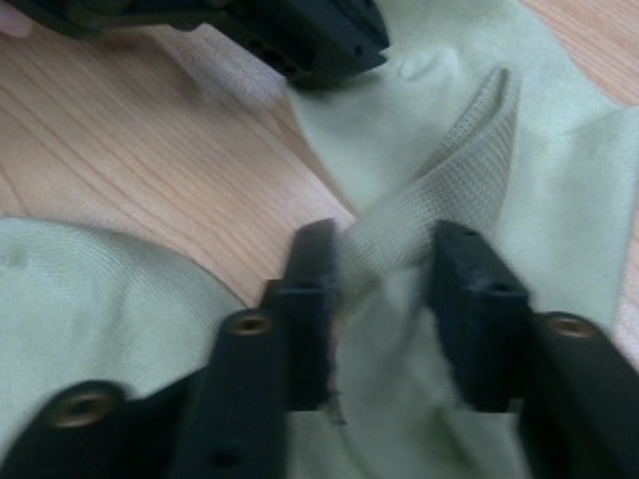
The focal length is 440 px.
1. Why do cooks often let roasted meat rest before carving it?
Resting helps the meat keep its juices when it's cut.
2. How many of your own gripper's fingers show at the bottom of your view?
Two fingers.
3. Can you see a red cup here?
No, there's no red cup in view.
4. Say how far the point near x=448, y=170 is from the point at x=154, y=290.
They're about 7 centimetres apart.
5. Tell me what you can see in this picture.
Pale green fabric lies on a light wood-grain surface, with black gripper fingers around a fold of it and another black mechanical part at the top left.
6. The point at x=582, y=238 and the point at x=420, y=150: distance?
About 4 centimetres, straight-line.
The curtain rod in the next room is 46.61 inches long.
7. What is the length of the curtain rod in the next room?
46.61 inches
